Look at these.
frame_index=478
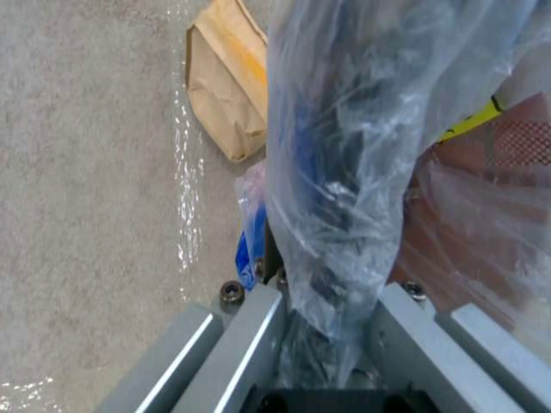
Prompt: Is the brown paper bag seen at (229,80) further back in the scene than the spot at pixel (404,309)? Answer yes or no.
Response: Yes

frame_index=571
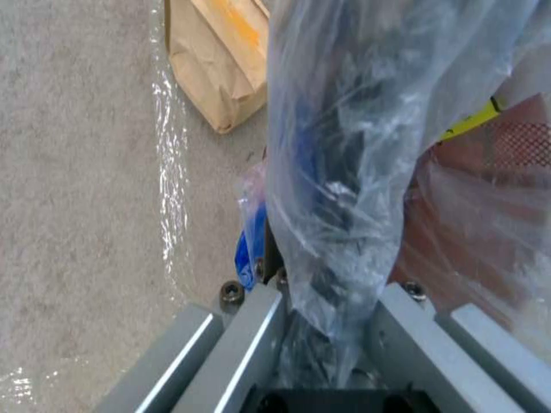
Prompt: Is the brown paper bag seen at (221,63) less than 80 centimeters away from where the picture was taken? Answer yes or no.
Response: Yes

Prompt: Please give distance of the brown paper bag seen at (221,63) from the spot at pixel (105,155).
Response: 18.4 centimeters

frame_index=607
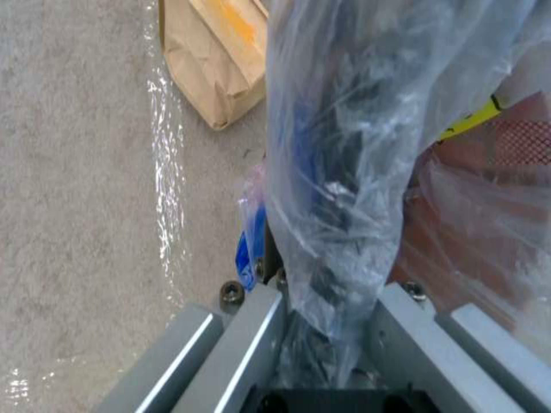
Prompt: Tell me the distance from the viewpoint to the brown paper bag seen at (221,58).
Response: 32.8 centimeters

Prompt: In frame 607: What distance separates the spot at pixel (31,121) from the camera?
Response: 35.3 centimeters

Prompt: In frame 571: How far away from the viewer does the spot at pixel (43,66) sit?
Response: 35.5 centimeters

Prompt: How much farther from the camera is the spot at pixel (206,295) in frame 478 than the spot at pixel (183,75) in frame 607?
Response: 6.0 centimeters

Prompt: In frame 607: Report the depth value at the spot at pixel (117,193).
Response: 37.5 centimeters

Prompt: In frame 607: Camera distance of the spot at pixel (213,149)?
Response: 39.8 centimeters

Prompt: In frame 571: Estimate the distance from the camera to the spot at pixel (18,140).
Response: 35.3 centimeters

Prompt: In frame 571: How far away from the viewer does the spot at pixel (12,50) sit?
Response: 34.9 centimeters

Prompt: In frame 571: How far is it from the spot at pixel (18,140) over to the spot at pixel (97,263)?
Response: 14.9 centimeters

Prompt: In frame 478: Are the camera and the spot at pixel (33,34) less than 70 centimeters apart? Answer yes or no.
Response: Yes

